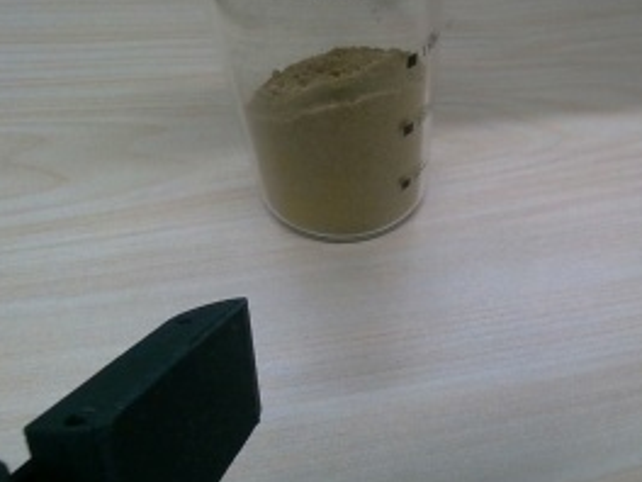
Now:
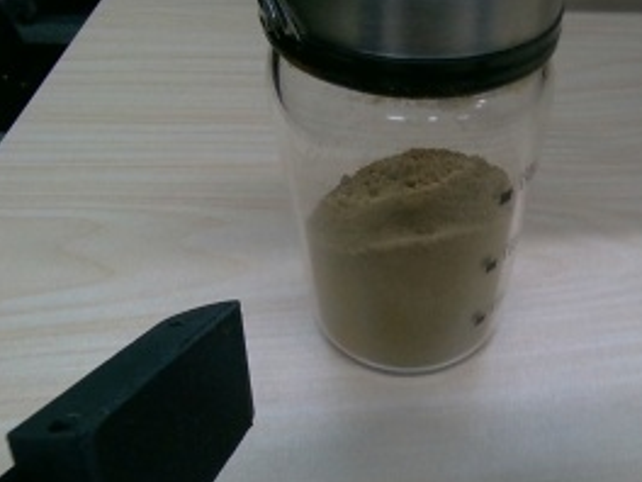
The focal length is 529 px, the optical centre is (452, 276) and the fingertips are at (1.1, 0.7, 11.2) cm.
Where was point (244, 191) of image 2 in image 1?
[182, 101]
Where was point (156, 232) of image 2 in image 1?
[101, 141]
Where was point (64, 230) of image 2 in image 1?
[7, 144]
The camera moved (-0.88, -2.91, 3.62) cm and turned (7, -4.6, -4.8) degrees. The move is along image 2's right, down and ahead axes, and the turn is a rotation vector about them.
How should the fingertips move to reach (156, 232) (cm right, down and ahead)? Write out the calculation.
In image 1: (101, 141)
Lens distortion: small
Without the rotation = (101, 141) rotated by (-7, 4.6, 4.8) degrees = (176, 188)
Parallax in y = 188 − 232 = -44 px
Pixels from centre = 188 − 276 = -88 px
Depth = (focal length × move down − pixels from centre × move ahead) ÷ parallax = (529 × (-2.91) − (-88) × 3.62) ÷ (-44) = (-1539.39 − (-318.56)) ÷ (-44) = -1220.83 ÷ (-44) = 27.7 cm
Right of the camera = (x − centre x) × depth ÷ focal length = (156 − 452) × 27.7 ÷ 529 = -15.5 cm
Down from the camera = (y − centre y) × depth ÷ focal length = (232 − 276) × 27.7 ÷ 529 = -2.3 cm
From the fingertips = (right, down, depth) − fingertips = (-15.5, -2.3, 27.7) − (1.1, 0.7, 11.2) = (-16.6, -3.0, 16.5) cm
Between the fingers? no
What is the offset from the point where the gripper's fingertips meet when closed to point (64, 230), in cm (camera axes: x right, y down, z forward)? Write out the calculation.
In image 1: (7, 144)
Lens distortion: small
Without the rotation = (7, 144) rotated by (-7, 4.6, 4.8) degrees = (94, 185)
Parallax in y = 185 − 230 = -45 px
Pixels from centre = 185 − 276 = -91 px
Depth = (focal length × move down − pixels from centre × move ahead) ÷ parallax = (529 × (-2.91) − (-91) × 3.62) ÷ (-45) = (-1539.39 − (-329.42)) ÷ (-45) = -1209.97 ÷ (-45) = 26.9 cm
Right of the camera ≈ -20.0 cm
Down from the camera ≈ -2.4 cm
From the fingertips = (right, down, depth) − fingertips = (-20.0, -2.4, 26.9) − (1.1, 0.7, 11.2) = (-21.1, -3.1, 15.7) cm
Between the fingers? no
